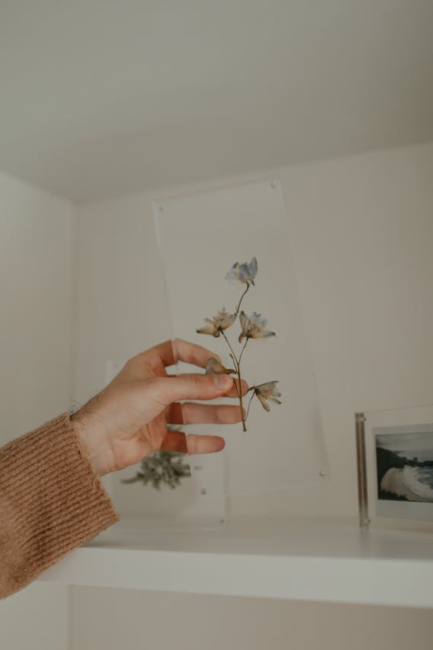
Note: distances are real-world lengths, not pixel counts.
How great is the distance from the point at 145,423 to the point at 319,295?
1.31ft

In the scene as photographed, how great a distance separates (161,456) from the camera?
102 centimetres

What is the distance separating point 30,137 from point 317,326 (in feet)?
1.71

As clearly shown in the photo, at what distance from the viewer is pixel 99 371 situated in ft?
3.79

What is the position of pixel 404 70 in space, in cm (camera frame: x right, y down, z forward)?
(23, -31, 76)

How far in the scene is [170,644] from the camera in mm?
1028

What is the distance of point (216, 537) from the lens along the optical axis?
766 mm

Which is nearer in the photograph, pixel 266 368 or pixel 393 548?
pixel 393 548

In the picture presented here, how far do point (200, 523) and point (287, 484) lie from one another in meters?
0.22

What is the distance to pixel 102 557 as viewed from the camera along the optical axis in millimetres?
665

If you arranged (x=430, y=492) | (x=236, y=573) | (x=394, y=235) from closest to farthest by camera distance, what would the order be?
(x=236, y=573), (x=430, y=492), (x=394, y=235)

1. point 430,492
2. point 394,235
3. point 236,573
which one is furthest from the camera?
point 394,235

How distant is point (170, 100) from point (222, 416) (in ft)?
1.36

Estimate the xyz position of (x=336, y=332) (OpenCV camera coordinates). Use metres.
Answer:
(0.19, 0.01, 1.00)

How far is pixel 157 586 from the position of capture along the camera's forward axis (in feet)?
2.10

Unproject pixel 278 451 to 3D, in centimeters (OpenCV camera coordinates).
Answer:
(7, 15, 75)

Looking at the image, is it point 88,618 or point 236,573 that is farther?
point 88,618

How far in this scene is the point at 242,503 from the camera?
1.02 metres

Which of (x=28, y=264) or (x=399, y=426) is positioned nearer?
(x=399, y=426)

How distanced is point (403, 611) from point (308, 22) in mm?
777

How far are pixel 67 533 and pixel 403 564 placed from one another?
0.34 meters

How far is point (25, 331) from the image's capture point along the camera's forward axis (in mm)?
1064

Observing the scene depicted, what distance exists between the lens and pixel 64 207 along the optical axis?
1196 mm
